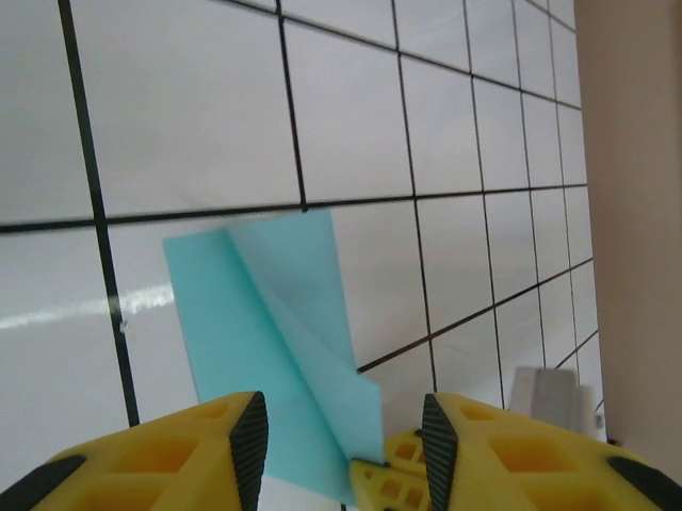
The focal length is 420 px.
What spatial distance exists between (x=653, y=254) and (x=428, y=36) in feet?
1.609

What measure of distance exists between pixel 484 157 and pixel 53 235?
32.5 cm

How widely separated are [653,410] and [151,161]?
741mm

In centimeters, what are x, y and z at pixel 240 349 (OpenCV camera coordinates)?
(-4.6, 4.3, 19.8)

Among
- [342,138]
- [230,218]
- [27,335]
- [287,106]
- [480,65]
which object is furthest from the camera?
[480,65]

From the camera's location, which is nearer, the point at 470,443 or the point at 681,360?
the point at 470,443

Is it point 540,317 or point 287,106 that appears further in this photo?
point 540,317

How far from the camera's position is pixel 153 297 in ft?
0.562

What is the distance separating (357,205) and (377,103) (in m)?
0.071

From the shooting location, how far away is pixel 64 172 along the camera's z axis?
0.151m

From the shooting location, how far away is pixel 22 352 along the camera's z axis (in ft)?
0.462

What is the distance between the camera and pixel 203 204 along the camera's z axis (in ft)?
0.613

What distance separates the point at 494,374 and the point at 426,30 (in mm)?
286

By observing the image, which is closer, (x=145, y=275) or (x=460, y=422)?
(x=460, y=422)

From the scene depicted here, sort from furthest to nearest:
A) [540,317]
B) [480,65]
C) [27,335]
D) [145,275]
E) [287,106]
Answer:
[540,317] → [480,65] → [287,106] → [145,275] → [27,335]

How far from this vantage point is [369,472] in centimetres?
22.0

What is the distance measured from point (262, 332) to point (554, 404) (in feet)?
0.429

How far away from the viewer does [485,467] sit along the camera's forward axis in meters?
0.059

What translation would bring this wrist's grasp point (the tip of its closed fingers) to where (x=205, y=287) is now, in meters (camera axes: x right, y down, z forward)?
(-0.061, -0.021, 0.093)

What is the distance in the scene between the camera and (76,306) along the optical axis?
15.2 centimetres

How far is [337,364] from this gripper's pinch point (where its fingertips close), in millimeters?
149

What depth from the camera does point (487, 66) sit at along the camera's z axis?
0.376 meters

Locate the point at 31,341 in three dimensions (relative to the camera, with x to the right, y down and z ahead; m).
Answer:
(-0.105, 0.028, 0.143)

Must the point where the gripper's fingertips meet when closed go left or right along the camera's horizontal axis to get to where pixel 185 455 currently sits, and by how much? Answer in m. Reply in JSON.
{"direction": "left", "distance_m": 0.027}

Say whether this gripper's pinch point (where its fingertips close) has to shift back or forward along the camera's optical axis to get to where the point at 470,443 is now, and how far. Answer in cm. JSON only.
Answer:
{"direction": "back", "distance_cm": 2.7}

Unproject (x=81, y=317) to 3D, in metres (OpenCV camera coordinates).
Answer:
(-0.094, 0.022, 0.153)

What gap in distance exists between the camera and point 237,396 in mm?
86
